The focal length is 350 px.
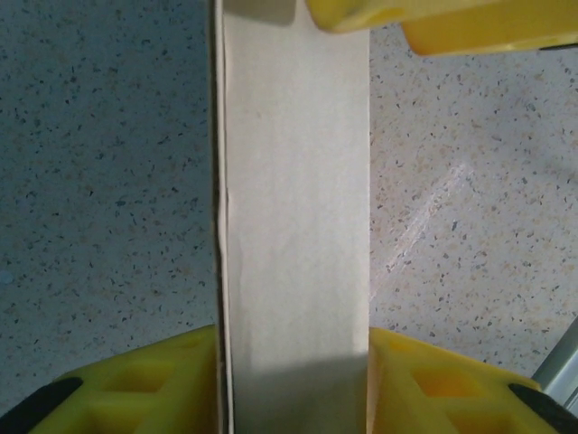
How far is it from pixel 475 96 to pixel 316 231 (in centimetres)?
17.2

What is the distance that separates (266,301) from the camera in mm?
71

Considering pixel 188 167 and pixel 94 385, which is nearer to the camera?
pixel 94 385

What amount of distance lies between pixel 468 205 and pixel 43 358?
251 mm

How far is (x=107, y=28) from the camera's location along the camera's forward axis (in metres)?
0.178

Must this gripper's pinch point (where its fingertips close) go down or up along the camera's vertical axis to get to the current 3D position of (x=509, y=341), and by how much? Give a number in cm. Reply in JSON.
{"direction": "down", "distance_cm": 4.0}

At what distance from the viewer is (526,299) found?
0.679ft

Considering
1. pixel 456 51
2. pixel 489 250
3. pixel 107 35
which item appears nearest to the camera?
pixel 456 51

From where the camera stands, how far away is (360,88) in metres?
0.073

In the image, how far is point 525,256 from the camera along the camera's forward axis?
0.204 metres

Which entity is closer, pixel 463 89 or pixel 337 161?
pixel 337 161

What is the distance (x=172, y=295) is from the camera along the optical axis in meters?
0.192

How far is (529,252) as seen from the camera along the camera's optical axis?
205mm

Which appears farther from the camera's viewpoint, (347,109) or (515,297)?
(515,297)

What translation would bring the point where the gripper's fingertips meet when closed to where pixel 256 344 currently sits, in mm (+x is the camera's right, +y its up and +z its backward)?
(-8, 8, 22)

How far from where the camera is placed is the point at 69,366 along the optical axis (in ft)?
0.628

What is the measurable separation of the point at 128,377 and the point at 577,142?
24.9cm

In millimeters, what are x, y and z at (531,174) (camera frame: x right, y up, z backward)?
(140, 24, -200)

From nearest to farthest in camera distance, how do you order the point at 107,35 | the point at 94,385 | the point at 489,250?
1. the point at 94,385
2. the point at 107,35
3. the point at 489,250

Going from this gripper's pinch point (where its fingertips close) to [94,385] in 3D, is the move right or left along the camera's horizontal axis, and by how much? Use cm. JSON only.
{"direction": "left", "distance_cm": 3.6}

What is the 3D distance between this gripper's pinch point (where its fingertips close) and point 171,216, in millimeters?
120

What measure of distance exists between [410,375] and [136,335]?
0.170 m

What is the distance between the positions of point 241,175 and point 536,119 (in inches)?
8.02

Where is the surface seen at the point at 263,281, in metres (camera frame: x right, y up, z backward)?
(-0.005, -0.013, -0.070)

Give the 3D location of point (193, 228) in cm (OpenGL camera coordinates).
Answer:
(-5.1, -0.6, -19.0)

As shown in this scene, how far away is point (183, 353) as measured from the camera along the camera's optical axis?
0.241 ft

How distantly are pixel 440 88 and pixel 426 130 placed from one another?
24 mm
